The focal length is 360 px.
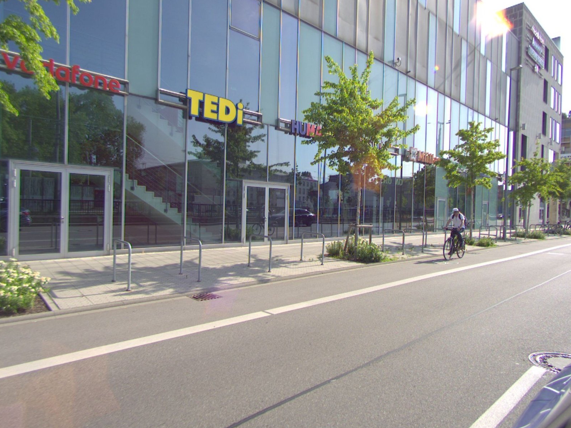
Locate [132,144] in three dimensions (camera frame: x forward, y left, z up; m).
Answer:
(13.02, 5.70, 2.52)

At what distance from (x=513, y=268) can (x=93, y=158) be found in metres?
12.1

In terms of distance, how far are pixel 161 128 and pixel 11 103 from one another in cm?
615

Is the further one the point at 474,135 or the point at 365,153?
the point at 474,135

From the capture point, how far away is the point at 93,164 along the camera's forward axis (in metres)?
9.63

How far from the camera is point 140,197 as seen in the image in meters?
11.1

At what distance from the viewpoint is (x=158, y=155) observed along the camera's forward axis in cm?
1364

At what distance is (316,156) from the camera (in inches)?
518

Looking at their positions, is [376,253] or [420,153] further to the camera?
[420,153]

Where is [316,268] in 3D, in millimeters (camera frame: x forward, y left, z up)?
(9404, -788, -1380)

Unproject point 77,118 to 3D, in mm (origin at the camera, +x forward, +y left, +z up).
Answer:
(9313, 5593, 2481)

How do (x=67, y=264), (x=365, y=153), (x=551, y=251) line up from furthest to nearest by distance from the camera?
(x=551, y=251) > (x=365, y=153) > (x=67, y=264)

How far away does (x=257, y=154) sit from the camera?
58.7 ft

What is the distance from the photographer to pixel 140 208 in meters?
12.7

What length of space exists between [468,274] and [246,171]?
37.0 feet

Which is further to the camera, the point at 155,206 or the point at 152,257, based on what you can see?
the point at 155,206

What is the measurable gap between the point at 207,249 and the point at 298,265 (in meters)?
3.57

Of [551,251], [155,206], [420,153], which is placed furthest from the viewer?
[420,153]

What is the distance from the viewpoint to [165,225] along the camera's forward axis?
13506 mm

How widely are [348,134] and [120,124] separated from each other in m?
8.07

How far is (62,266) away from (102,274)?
4.14ft

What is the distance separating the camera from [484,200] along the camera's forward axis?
29600 millimetres

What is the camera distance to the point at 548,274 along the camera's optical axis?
30.8 feet
